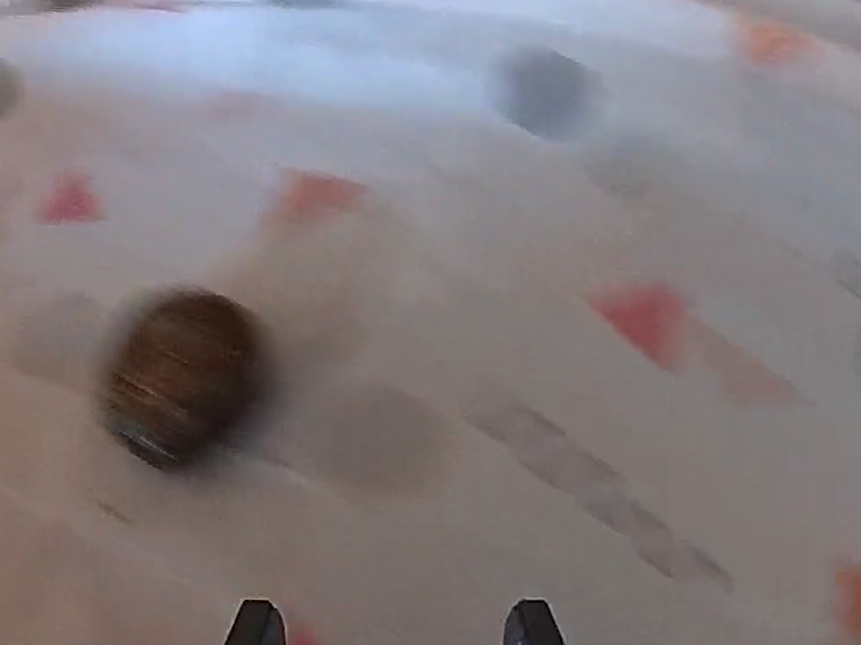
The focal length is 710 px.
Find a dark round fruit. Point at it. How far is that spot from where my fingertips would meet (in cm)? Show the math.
Where the fingertips would meet: at (399, 624), depth ≈ 12.9 cm
Dark round fruit: at (185, 375), depth ≈ 15.7 cm
Forward = object depth - fingertip depth = 15.7 - 12.9 = 2.8 cm
Right of the fingertips ≈ -4.8 cm
Down from the fingertips ≈ -4.8 cm
Total distance = √(forward² + right² + down²) = √(2.8² + (-4.8)² + (-4.8)²) = 7.3 cm
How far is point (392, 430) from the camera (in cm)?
17.2
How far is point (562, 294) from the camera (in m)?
0.183
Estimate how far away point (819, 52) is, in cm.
16.8
